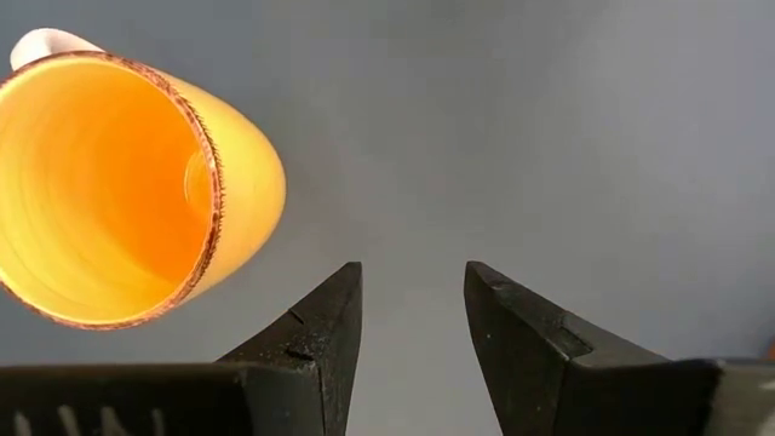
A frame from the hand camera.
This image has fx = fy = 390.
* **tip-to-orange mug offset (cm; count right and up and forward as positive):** (-13.0, +0.6, +6.7)
